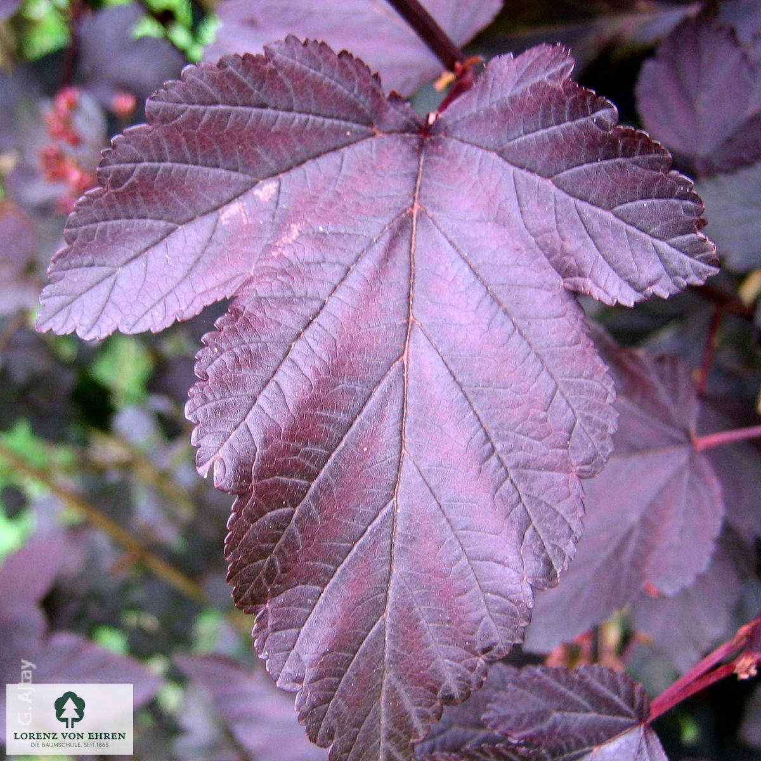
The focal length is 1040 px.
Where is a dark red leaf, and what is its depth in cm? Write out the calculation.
Location: (638, 503)
Edges: (571, 638), (683, 366)
Size in the image = √((683 - 571)² + (638 - 366)²) = 294 px
Actual size ≈ 4.2 cm
Depth = focal length · actual size / size in the image = 1040 · 4.2 / 294 = 14.9 cm
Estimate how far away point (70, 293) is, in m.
0.123
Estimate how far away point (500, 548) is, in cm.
11.8
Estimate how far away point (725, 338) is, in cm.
18.4
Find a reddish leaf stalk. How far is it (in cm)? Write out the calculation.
Location: (709, 350)
Edges: (699, 396), (718, 307)
Size in the image = √((718 - 699)² + (396 - 307)²) = 91 px
Actual size ≈ 1.4 cm
Depth = focal length · actual size / size in the image = 1040 · 1.4 / 91 = 16.0 cm
